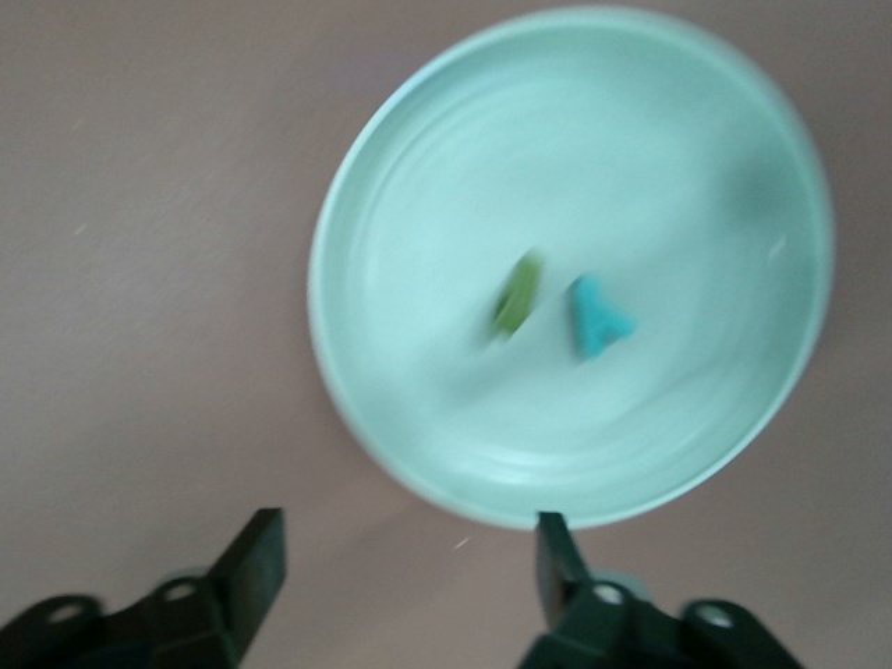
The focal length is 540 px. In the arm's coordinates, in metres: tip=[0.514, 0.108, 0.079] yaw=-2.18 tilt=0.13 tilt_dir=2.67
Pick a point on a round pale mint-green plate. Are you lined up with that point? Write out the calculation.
Round pale mint-green plate: pixel (608, 140)
Going straight down, the gripper lands at: (419, 438)
Gap right in the picture ~ 0.076 m
Gap up in the picture ~ 0.121 m
Picture right, in the arm's axes = (cos(yaw), sin(yaw)) = (cos(-2.18), sin(-2.18)) = (-0.572, -0.820)
Picture up, in the arm's axes = (-sin(yaw), cos(yaw)) = (0.820, -0.572)
Move = gap right * picture right + gap up * picture up = 0.076 * (-0.572, -0.820) + 0.121 * (0.820, -0.572) = (0.056, -0.132) m
Goal = tip + move = (0.514, 0.108) + (0.056, -0.132) = (0.570, -0.024) m
Length of the move = sqrt(0.056**2 + (-0.132)**2) = 0.143 m
Lined up (within 0.02 m)? 0.143 >= 0.02, so no
